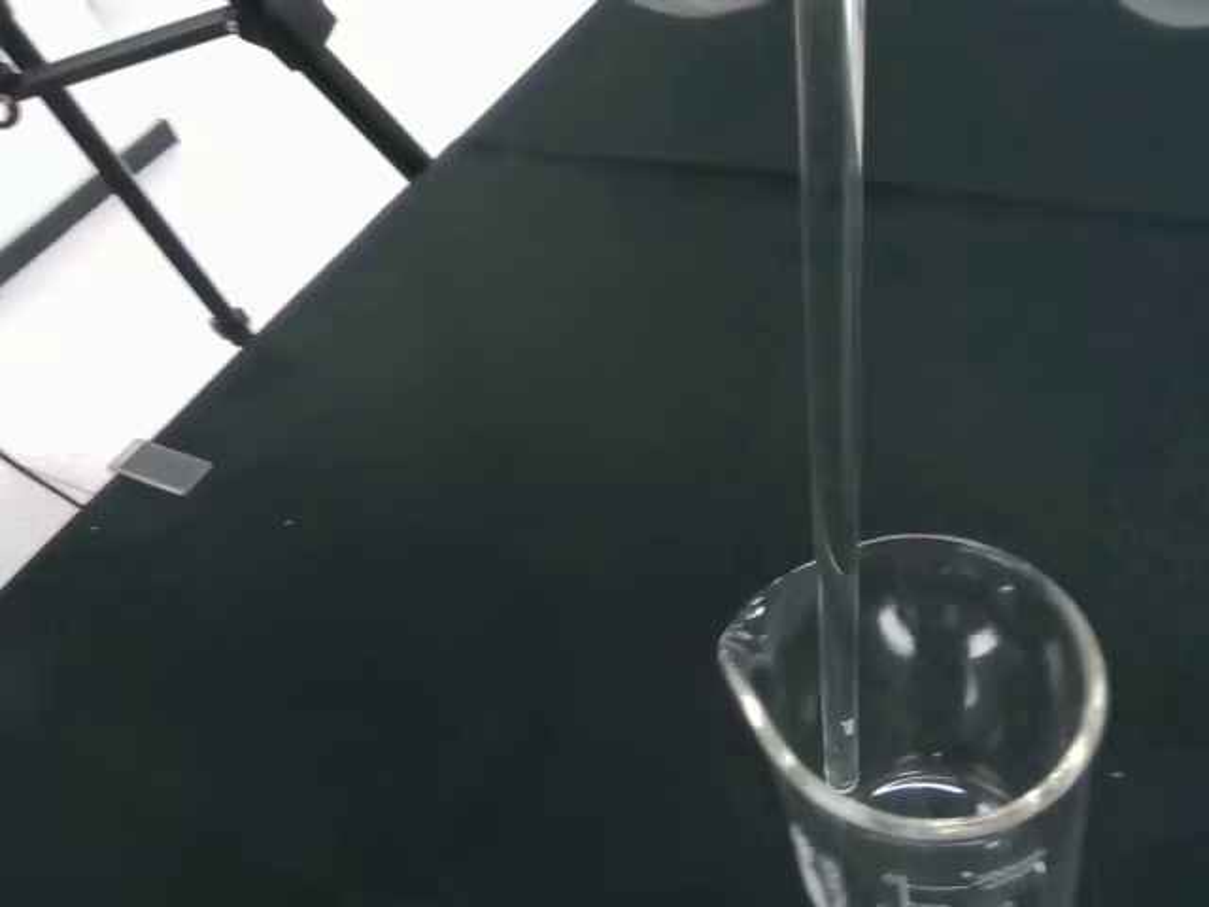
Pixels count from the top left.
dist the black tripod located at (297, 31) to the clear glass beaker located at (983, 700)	47.3 centimeters
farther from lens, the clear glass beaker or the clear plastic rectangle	the clear plastic rectangle
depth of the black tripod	57.5 centimeters
